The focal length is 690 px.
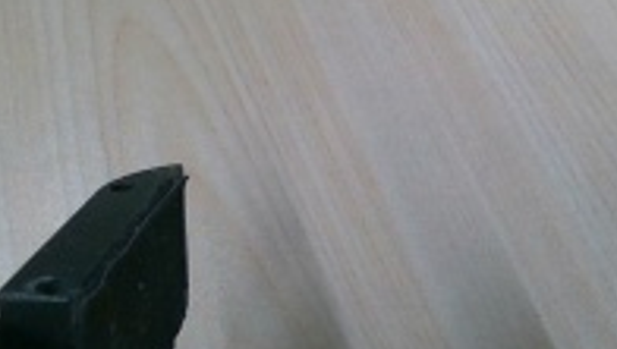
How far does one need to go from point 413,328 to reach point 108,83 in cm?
8.6

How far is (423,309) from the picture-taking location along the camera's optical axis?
0.13 meters

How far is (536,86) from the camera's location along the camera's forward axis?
0.472ft

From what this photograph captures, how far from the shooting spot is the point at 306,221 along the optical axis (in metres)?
0.14

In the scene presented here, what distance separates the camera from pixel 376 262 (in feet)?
0.43

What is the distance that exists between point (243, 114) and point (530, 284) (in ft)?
0.22

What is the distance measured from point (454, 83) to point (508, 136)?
0.02 metres

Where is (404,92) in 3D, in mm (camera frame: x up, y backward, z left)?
(18, -146, -21)

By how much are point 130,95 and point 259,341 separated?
0.205 ft

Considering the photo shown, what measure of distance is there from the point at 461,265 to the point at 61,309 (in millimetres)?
82

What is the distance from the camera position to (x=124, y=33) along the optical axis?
0.16 m

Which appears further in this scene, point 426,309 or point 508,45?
point 508,45

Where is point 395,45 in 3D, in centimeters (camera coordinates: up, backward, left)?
(2.9, -15.2, -2.0)

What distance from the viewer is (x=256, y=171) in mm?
142

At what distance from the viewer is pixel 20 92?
0.16 m

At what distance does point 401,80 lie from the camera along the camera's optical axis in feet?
0.48

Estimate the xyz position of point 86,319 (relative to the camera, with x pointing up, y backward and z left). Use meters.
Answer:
(-0.014, -0.066, 0.021)

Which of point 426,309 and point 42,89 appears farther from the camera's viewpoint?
point 42,89

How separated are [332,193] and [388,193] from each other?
0.01 metres

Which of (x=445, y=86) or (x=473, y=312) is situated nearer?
(x=473, y=312)

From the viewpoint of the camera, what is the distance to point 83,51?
0.523ft
